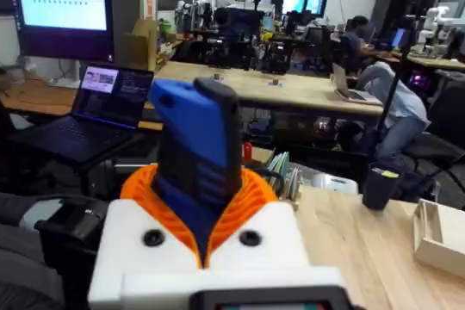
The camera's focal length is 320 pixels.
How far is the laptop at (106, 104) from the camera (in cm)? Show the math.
True span ≈ 39.6 cm
Edge pixels: (54, 153), (143, 70)
Apparent span = √((143 - 54)² + (153 - 70)²) = 122 px
Depth = focal length · true span / apparent span = 320 · 39.6 / 122 = 103.9 cm
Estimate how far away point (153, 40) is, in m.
2.46
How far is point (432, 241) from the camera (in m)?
0.62
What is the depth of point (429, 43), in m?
4.41
